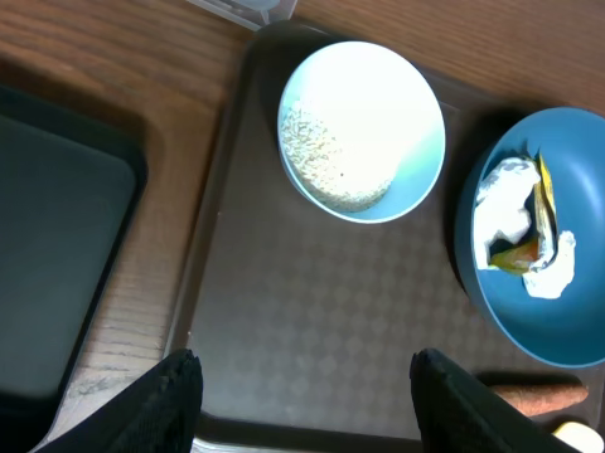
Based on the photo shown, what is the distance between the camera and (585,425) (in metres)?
0.372

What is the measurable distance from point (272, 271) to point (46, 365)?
6.01 inches

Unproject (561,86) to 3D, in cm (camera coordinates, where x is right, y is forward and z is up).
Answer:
(24.6, 38.6, 13.4)

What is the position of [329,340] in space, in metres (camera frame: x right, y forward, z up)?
(0.020, 0.302, -0.084)

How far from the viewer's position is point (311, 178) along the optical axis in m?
0.277

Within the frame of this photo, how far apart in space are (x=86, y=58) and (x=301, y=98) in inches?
5.70

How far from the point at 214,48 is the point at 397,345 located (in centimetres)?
26.0

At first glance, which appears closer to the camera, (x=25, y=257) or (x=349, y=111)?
(x=25, y=257)

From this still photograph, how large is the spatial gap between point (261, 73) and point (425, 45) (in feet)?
0.481

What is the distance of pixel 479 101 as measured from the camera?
1.155ft

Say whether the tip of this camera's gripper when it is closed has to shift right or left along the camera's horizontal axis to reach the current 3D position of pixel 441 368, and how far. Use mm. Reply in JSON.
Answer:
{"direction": "right", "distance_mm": 28}

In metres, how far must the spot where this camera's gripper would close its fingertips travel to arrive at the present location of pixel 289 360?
0.207

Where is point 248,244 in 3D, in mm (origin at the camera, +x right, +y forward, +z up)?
(-38, 289, -13)

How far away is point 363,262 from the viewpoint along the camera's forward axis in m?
0.313

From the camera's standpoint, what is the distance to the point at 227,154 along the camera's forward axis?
287 millimetres

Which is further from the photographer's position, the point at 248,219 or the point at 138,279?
the point at 248,219

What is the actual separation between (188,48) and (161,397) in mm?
269

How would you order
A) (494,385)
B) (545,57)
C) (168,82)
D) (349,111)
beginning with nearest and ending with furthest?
(168,82), (349,111), (494,385), (545,57)

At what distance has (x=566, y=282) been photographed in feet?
1.108

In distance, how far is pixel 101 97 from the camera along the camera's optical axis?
10.50 inches

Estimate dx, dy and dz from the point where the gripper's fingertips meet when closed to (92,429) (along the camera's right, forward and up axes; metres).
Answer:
(-0.030, -0.036, 0.004)

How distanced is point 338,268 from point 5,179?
0.224 m

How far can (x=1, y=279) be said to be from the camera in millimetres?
244

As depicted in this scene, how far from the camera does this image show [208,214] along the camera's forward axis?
28.1 centimetres

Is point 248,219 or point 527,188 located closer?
point 248,219

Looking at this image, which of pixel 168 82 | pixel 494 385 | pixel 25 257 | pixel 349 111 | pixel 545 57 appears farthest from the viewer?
pixel 545 57

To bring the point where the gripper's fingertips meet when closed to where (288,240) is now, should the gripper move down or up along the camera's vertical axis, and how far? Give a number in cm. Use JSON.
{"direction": "up", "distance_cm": 2.3}
